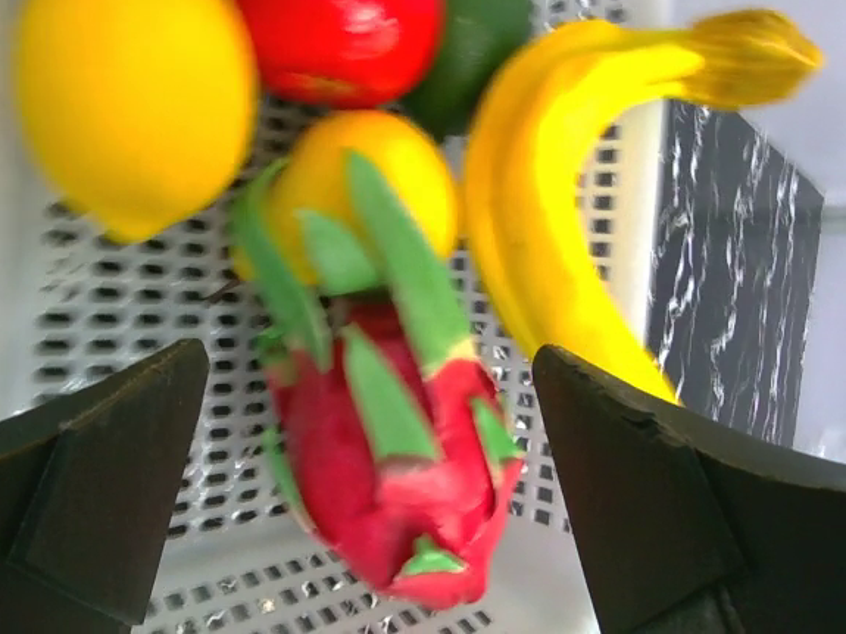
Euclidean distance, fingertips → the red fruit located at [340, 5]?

11.7 centimetres

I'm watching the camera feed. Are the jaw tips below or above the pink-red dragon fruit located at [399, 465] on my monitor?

above

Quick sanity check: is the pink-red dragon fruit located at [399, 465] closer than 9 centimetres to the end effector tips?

yep

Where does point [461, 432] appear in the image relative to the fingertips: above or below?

below

